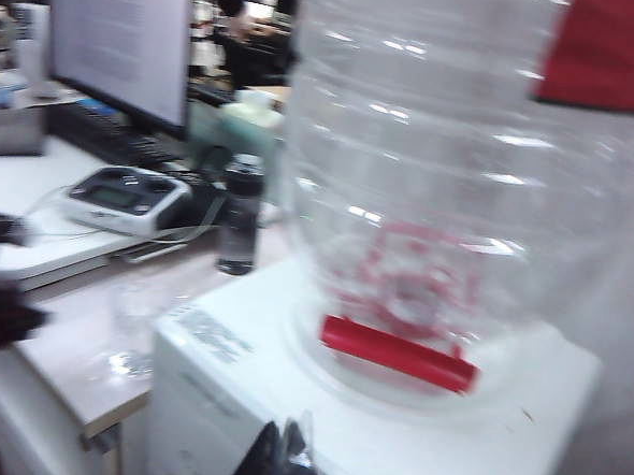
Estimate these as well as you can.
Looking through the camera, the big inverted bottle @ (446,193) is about 10.0 in away.
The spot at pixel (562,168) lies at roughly 9.6 in from the camera.
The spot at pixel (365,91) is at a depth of 10.1 in.
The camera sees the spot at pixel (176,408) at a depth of 16.0 in.
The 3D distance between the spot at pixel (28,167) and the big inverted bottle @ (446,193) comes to 37.9 in.
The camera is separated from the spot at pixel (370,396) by 13.9 in.
